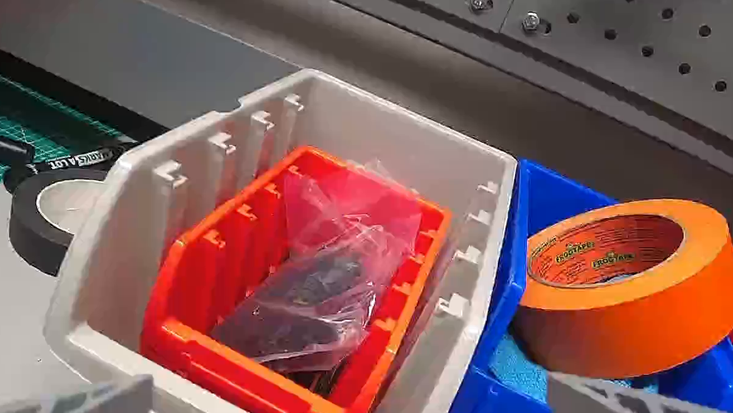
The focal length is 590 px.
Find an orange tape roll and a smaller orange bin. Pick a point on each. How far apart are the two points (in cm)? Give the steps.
Orange tape roll: at (634, 288), depth ≈ 24.0 cm
Smaller orange bin: at (212, 267), depth ≈ 25.7 cm
Offset in the image plane ≈ 17.9 cm
Depth offset = 25.7 − 24.0 = 1.7 cm
Total distance = √(offset in the image plane² + depth offset²) = √(17.9² + 1.7²) = 18.0 cm
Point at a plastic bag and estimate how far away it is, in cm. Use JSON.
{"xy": [353, 229], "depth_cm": 34.2}
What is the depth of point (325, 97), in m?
0.38
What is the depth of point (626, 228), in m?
0.31
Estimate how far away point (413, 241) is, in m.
0.33
